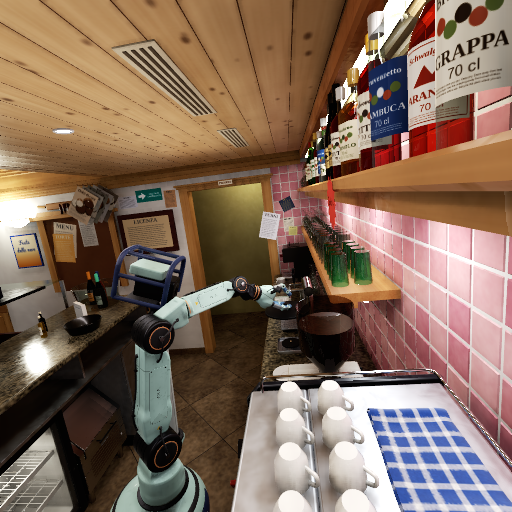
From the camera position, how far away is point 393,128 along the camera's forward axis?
465 mm

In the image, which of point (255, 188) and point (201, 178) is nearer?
point (201, 178)

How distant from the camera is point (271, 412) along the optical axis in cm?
66.8

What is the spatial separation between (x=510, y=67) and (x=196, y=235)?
3.51 meters

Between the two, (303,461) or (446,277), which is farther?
(446,277)

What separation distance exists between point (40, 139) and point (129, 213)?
2.07 meters

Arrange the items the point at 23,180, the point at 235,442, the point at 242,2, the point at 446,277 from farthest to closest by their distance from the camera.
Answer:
the point at 23,180
the point at 235,442
the point at 446,277
the point at 242,2

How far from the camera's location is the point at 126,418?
245.6cm

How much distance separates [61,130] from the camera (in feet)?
4.75

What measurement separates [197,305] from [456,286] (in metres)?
0.73

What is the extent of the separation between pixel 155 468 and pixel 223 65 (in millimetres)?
1282

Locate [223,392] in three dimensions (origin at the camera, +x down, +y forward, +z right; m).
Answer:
(1.393, 3.053, -0.332)

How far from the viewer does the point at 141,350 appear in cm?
88.1

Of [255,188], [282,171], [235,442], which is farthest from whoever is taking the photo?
[255,188]

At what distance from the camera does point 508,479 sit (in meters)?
0.46

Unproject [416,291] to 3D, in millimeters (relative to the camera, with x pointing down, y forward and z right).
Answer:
(113, 951, 510)

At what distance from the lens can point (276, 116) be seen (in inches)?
67.01

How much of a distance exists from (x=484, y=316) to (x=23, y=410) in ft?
7.31

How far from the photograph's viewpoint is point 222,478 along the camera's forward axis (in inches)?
83.16

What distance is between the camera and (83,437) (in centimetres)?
201.8

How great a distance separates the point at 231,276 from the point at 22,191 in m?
3.00

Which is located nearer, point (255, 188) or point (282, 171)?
point (282, 171)

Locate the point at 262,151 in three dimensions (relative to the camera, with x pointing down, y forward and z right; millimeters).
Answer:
(-1051, 3009, 65)
